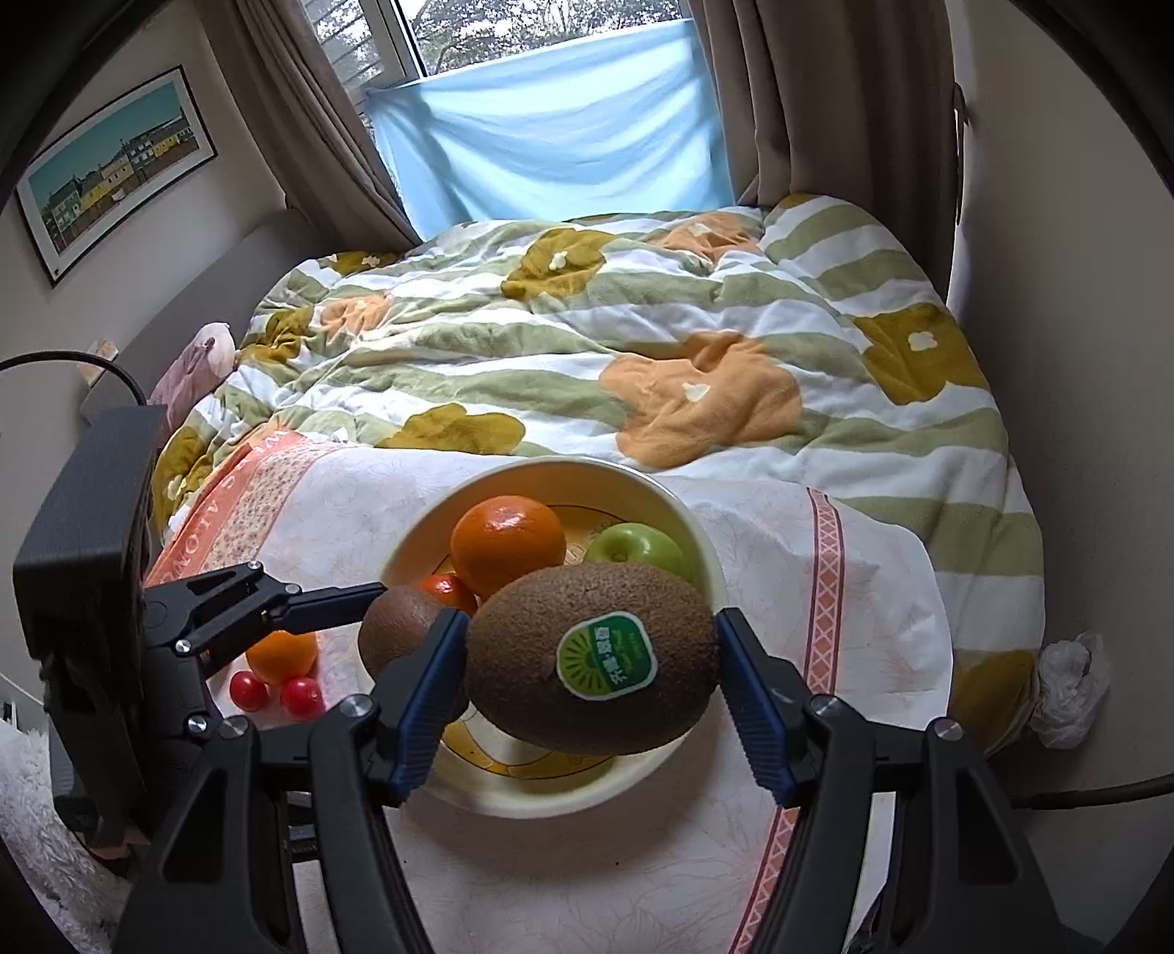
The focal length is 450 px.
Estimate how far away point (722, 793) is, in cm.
16.9
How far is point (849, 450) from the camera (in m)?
0.46
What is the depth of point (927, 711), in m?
0.14
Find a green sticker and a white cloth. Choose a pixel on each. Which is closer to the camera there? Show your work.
Green sticker: at (595, 661), depth ≈ 9.0 cm
White cloth: at (844, 588), depth ≈ 20.6 cm
Comparison: 9.0 < 20.6
Closer to the camera: green sticker
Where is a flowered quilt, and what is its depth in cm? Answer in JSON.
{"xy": [588, 353], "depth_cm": 67.2}
